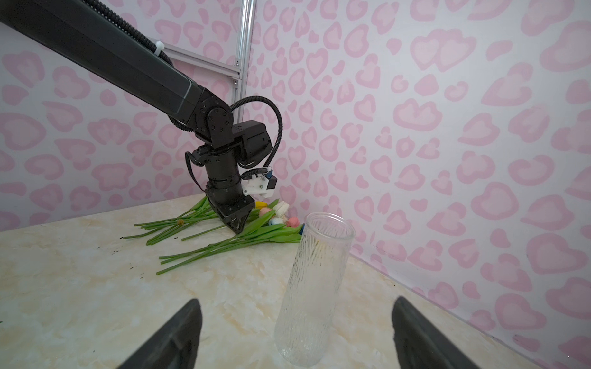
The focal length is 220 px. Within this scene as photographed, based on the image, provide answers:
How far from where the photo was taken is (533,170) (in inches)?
15.78

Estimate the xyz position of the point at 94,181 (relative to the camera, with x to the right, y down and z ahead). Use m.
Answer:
(-0.534, -0.008, 0.575)

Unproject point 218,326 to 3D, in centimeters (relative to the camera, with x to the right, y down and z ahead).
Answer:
(-12.1, 21.0, 33.8)

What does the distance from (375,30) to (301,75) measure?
0.746 ft

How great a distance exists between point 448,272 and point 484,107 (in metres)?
0.342

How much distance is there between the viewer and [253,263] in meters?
0.485

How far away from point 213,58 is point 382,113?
0.559 m

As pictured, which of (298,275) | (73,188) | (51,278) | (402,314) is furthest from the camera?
(73,188)

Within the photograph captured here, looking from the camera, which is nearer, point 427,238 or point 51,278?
point 51,278

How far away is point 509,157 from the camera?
1.371 ft

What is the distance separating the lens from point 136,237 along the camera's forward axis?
18.78 inches

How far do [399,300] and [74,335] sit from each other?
41.7 cm

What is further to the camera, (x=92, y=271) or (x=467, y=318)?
(x=467, y=318)

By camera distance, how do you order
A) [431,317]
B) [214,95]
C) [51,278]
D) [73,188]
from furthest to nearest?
[73,188]
[431,317]
[51,278]
[214,95]

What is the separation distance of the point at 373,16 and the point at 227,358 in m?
0.719

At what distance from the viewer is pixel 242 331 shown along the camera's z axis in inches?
13.34

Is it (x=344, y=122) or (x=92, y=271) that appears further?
(x=344, y=122)

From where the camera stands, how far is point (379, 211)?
1.885ft

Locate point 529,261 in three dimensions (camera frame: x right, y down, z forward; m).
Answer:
(0.454, 0.141, 0.415)

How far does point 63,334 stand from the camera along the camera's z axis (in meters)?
0.284

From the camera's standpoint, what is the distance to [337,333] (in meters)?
0.371

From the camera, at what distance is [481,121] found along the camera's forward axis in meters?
0.438

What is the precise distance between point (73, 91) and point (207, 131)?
0.432m
